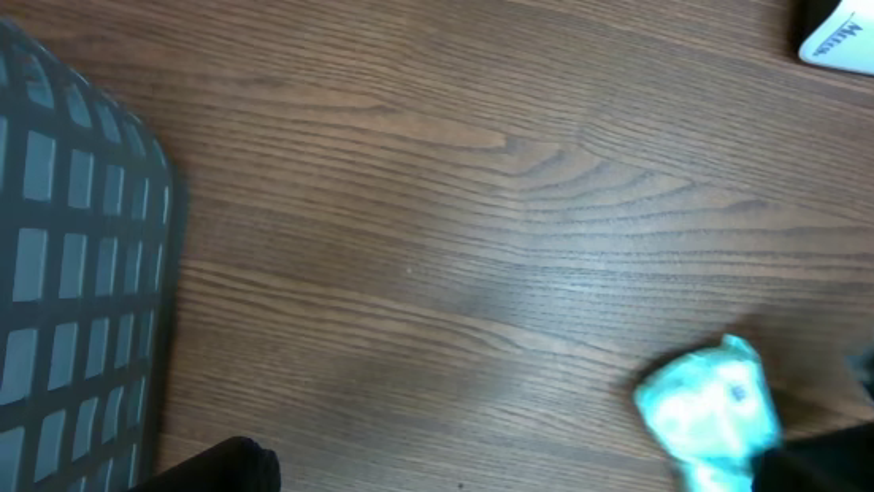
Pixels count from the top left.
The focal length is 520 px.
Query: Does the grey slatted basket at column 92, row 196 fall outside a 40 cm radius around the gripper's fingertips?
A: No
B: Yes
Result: A: No
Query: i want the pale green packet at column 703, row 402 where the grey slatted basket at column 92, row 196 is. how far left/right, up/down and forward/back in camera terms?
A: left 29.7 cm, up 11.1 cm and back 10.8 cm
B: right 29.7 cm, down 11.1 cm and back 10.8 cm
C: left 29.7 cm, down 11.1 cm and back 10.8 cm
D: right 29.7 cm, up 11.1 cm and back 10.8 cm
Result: A: left 29.7 cm, up 11.1 cm and back 10.8 cm
